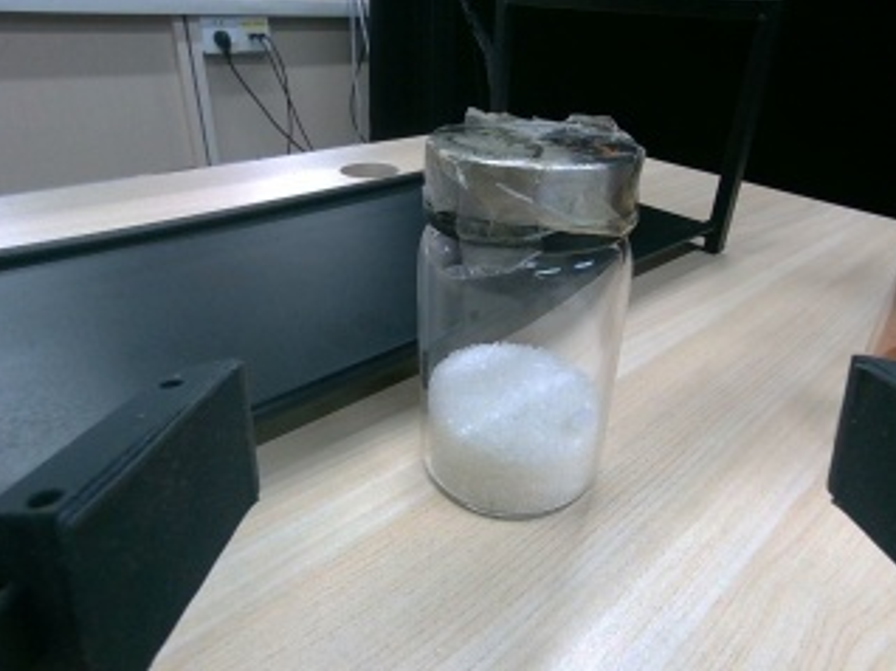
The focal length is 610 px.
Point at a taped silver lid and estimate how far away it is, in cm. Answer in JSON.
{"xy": [528, 176], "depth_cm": 13.9}
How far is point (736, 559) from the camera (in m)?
0.173
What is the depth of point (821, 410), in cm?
23.8
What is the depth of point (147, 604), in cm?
6.7
